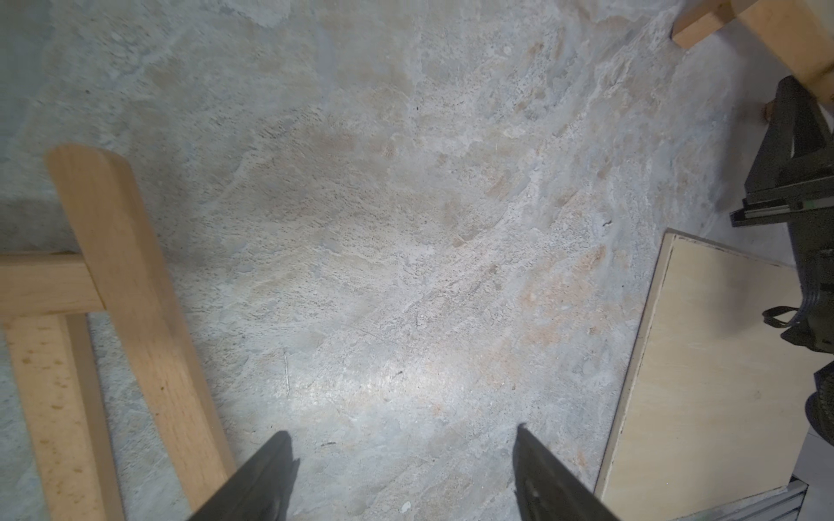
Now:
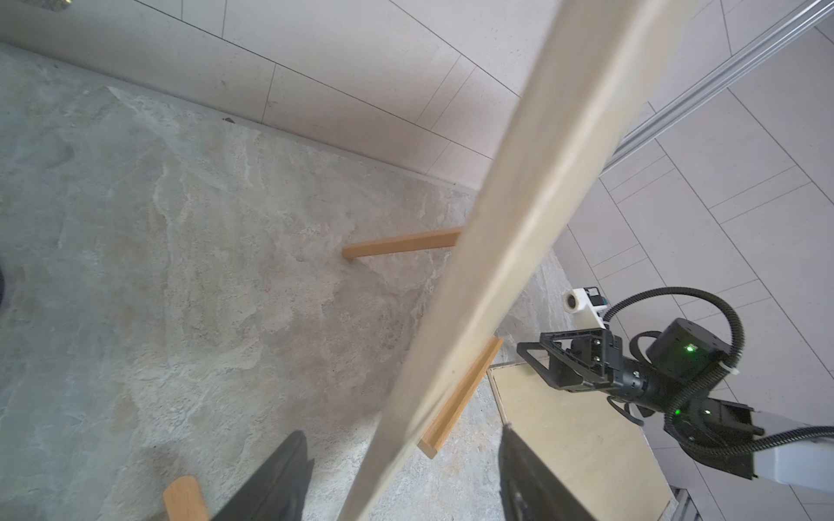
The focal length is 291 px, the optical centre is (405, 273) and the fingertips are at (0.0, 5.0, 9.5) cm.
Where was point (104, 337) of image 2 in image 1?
out of view
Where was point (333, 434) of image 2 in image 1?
[388, 213]
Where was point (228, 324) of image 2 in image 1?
out of view
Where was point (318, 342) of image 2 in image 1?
[405, 39]
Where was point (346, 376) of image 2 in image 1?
[436, 130]
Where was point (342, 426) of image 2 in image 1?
[406, 207]
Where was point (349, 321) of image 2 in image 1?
[475, 22]
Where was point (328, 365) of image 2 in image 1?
[411, 94]
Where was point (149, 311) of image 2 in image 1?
out of view
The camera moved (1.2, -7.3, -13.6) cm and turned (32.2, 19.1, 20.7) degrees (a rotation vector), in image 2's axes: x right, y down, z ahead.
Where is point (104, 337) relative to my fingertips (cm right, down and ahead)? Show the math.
Same point in image 1: out of view, so can't triangulate
Estimated depth ~ 21.9 cm
Right of the camera ~ -22.7 cm
Down from the camera ~ 4.5 cm
Offset = (right, down, depth) - fingertips = (-22.7, 4.5, 21.9) - (0.0, 5.0, 9.5) = (-22.7, -0.5, 12.4) cm
Would closing now pinch that exact spot? no
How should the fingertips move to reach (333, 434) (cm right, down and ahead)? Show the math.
Same point in image 1: (388, 213)
Lens distortion: small
Without the rotation = (388, 213) rotated by (-32.2, -19.1, -20.7) degrees = (289, 414)
Disparity in x = 289 - 333 = -44 px
Pixels from centre = 289 - 405 = -116 px
Depth = (focal length * move right - pixels from centre * move ahead) / disparity = (291 * 1.2 - (-116) * (-13.6)) / (-44) = (349.2 - 1577.6) / (-44) = -1228.4 / (-44) = 27.9 cm
Right of the camera ~ -6.8 cm
Down from the camera ~ 14.4 cm
Offset = (right, down, depth) - fingertips = (-6.8, 14.4, 27.9) - (0.0, 5.0, 9.5) = (-6.8, 9.4, 18.4) cm
Would closing now pinch that exact spot? no
